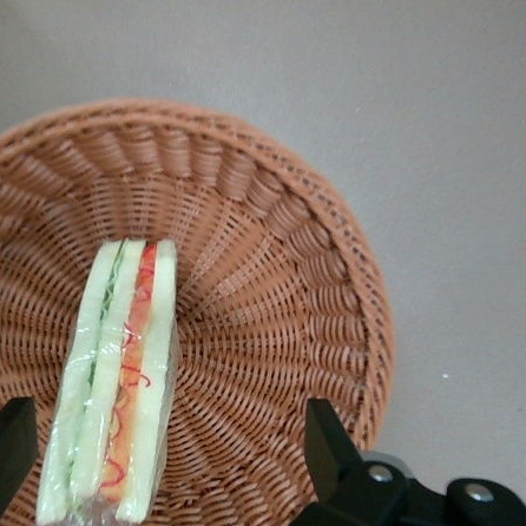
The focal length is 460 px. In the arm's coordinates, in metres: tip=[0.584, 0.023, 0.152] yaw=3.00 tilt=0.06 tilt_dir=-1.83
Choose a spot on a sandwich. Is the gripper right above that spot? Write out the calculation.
Sandwich: at (117, 383)
Spot straight below the gripper: (187, 317)
Offset right in the picture: about -0.032 m
Offset up in the picture: about -0.013 m
Picture right, in the arm's axes = (cos(yaw), sin(yaw)) = (cos(3.00), sin(3.00)) = (-0.990, 0.141)
Picture up, in the arm's axes = (-sin(yaw), cos(yaw)) = (-0.141, -0.990)
Move = offset right * picture right + offset up * picture up = -0.032 * (-0.990, 0.141) + (-0.013) * (-0.141, -0.990) = (0.034, 0.008) m
New position = tip + move = (0.584, 0.023) + (0.034, 0.008) = (0.618, 0.031) m
Distance to move = sqrt(0.034^2 + 0.008^2) = 0.035 m
Lined up (within 0.02 m)? 0.035 >= 0.02, so no
